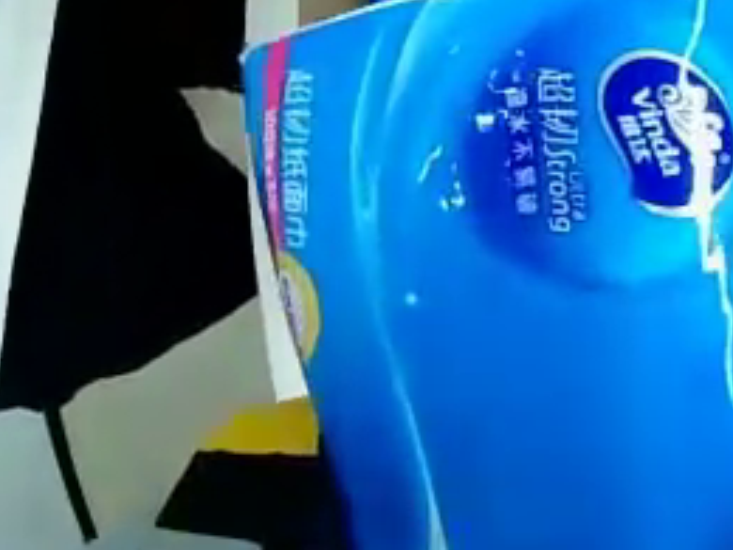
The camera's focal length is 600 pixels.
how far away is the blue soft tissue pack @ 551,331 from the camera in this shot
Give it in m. 0.082 m
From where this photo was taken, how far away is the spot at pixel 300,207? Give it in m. 0.095 m
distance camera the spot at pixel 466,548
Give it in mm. 91 mm
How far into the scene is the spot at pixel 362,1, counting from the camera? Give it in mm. 206 mm
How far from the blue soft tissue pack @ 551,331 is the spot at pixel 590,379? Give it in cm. 0.9 cm
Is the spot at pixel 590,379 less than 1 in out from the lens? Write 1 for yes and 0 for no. 0
